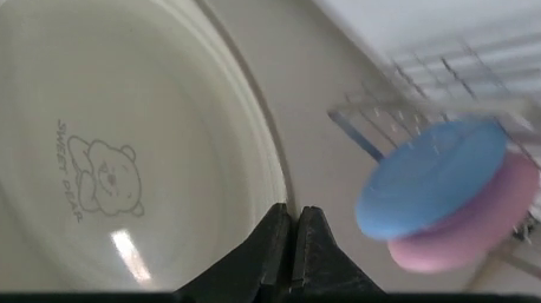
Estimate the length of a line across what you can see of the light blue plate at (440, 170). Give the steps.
Real size ≈ 18.4 cm
Edge pixels: (358, 222), (503, 131)
Size in pixels = √((503 - 358)² + (222 - 131)²) = 171 px
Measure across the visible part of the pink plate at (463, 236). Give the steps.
Real size ≈ 17.6 cm
Edge pixels: (407, 269), (537, 171)
Size in pixels = √((537 - 407)² + (269 - 171)²) = 163 px
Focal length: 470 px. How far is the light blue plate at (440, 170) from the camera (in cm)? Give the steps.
Depth = focal length · real size / size in pixels = 470 · 18.4 / 171 = 50.6 cm
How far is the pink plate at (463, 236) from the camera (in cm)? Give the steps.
Depth = focal length · real size / size in pixels = 470 · 17.6 / 163 = 50.7 cm
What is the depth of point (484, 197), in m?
0.470
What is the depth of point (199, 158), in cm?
17.6
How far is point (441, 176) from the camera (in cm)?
46.4
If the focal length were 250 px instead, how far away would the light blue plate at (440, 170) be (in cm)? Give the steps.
Depth = focal length · real size / size in pixels = 250 · 18.4 / 171 = 26.9 cm
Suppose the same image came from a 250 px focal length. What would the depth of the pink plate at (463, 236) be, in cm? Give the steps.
Depth = focal length · real size / size in pixels = 250 · 17.6 / 163 = 27.0 cm
